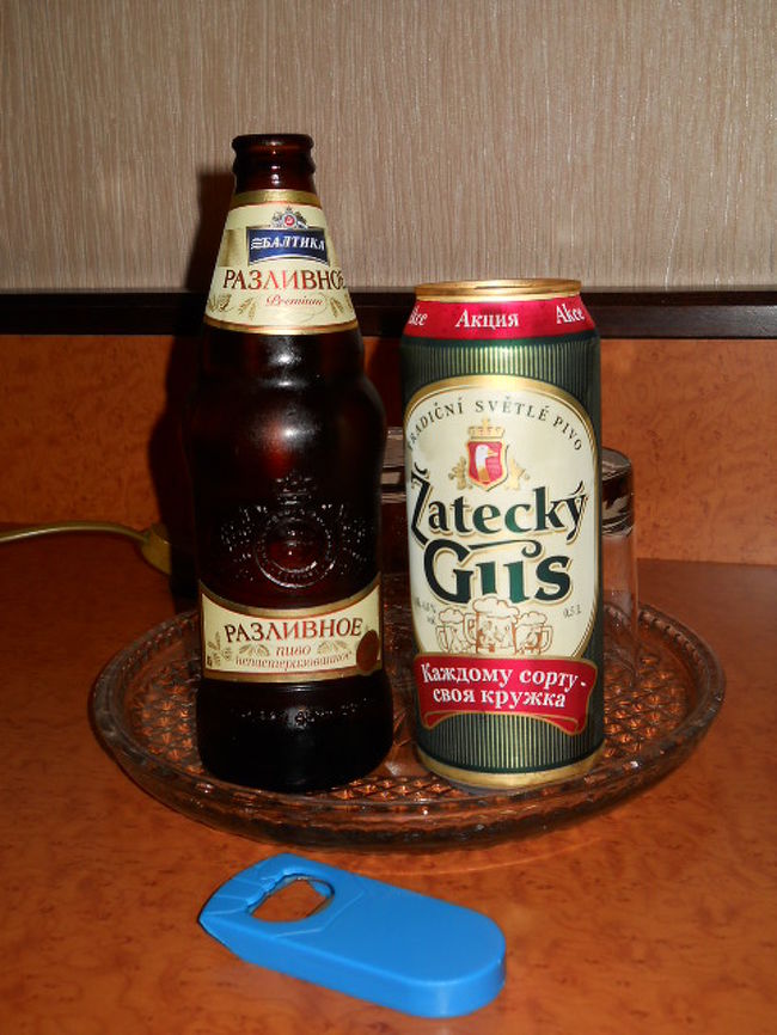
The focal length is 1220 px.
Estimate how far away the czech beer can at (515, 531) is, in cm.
42.3
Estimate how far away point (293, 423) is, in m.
0.386
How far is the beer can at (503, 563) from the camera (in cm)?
42.3
